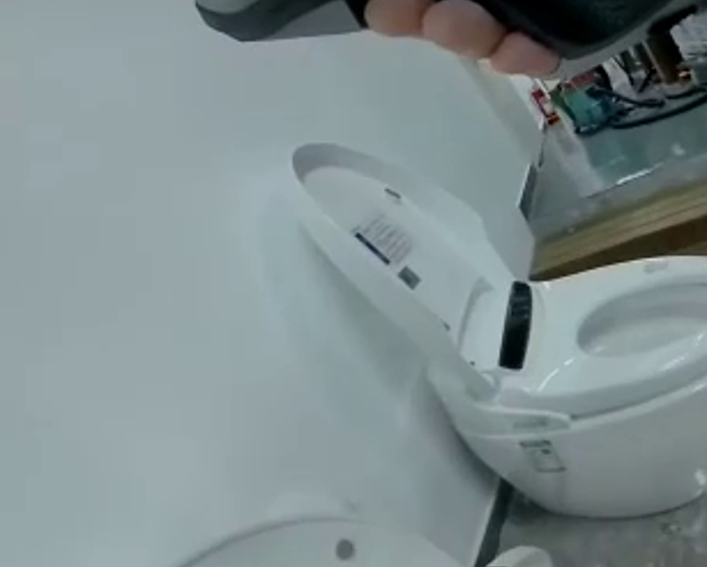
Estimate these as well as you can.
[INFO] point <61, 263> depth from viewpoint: 41 centimetres
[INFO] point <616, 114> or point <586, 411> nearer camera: Point <586, 411>
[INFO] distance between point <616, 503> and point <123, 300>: 99 centimetres
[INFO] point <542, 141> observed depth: 304 centimetres
